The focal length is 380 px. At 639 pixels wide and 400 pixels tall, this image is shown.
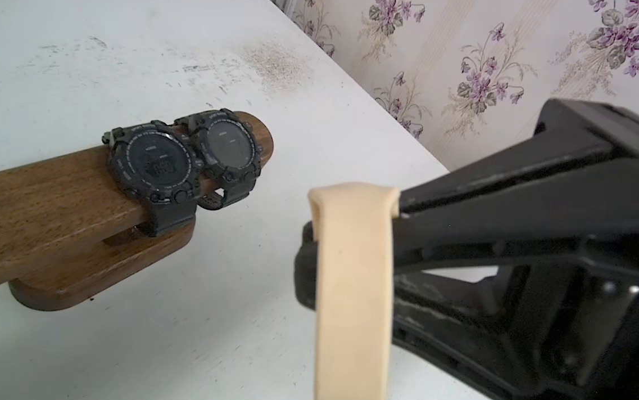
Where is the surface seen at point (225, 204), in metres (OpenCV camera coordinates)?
(-0.071, 0.004, 0.305)

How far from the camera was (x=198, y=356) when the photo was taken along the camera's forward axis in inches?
11.19

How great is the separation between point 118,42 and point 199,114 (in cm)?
26.6

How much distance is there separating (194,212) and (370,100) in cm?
45.3

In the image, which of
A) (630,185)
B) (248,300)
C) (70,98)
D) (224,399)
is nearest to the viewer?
(630,185)

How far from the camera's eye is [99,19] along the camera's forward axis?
499 mm

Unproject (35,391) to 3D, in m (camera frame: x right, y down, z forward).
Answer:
(-0.167, 0.107, 0.239)

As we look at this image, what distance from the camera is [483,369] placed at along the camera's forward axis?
0.089 m

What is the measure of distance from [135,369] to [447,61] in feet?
2.007

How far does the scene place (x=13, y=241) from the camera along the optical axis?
21.0 cm

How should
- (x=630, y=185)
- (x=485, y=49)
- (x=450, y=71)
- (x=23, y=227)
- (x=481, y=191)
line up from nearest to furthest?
(x=630, y=185) < (x=481, y=191) < (x=23, y=227) < (x=485, y=49) < (x=450, y=71)

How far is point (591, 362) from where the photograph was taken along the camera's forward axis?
0.075 m

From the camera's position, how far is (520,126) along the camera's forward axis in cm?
60.2

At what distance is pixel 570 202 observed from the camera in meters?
0.071

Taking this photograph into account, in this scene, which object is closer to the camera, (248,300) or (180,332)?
(180,332)

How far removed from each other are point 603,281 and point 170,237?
301 millimetres

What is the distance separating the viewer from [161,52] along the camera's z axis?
0.504m

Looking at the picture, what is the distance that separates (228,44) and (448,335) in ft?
1.860

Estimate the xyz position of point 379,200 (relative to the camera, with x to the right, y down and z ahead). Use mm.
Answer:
(13, 0, 79)

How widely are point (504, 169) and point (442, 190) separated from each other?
0.054 feet

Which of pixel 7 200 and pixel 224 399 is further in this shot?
pixel 224 399

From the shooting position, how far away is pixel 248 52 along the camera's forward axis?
1.939 ft

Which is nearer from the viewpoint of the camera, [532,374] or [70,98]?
[532,374]
